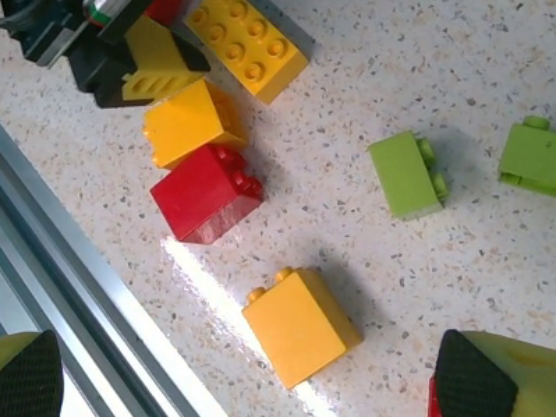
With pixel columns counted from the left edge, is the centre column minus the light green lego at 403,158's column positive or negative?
negative

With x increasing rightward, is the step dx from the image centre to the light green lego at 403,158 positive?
yes

